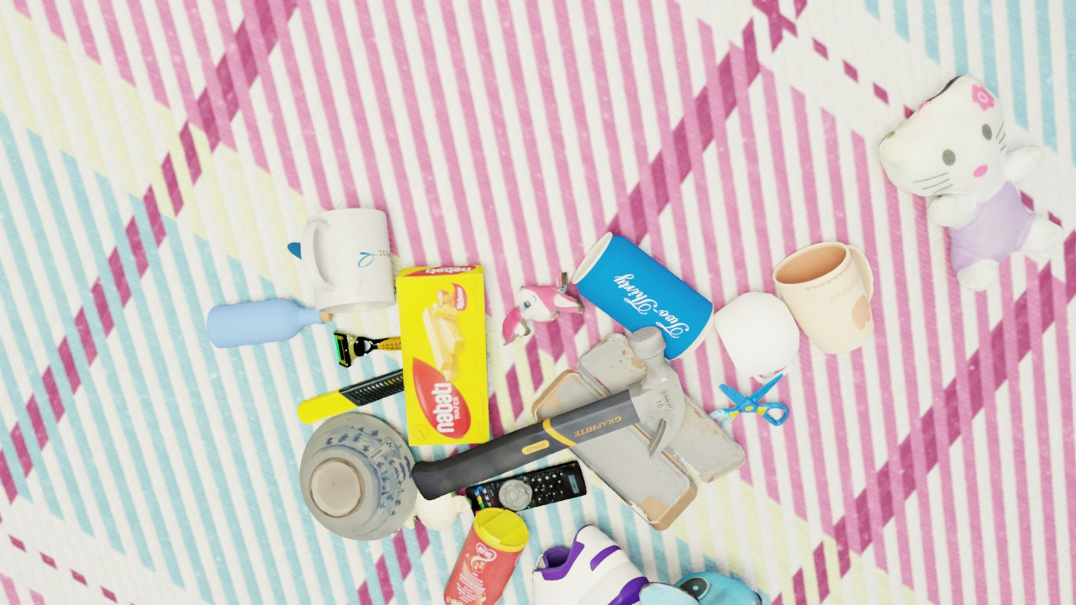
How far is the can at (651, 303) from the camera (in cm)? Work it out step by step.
Edge pixels: (587, 253), (701, 339)
Physical size ≈ 15.6 cm
Size in the image = √((701 - 587)² + (339 - 253)²) = 143 px
Focal length ≈ 770 px
Distance from the camera = focal length × physical size / size in the image = 770 × 15.6 / 143 = 84.0 cm
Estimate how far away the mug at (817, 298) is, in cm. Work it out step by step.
Edge pixels: (826, 241), (826, 354)
Physical size ≈ 12.3 cm
Size in the image = 354 - 241 = 113 px
Distance from the camera = focal length × physical size / size in the image = 770 × 12.3 / 113 = 83.8 cm
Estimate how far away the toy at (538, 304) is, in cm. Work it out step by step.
Edge pixels: (501, 332), (579, 298)
Physical size ≈ 9.3 cm
Size in the image = √((579 - 501)² + (332 - 298)²) = 85 px
Distance from the camera = focal length × physical size / size in the image = 770 × 9.3 / 85 = 84.2 cm
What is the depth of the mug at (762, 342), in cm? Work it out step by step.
Edge pixels: (742, 294), (781, 373)
Physical size ≈ 9.8 cm
Size in the image = √((781 - 742)² + (373 - 294)²) = 88 px
Distance from the camera = focal length × physical size / size in the image = 770 × 9.8 / 88 = 85.8 cm
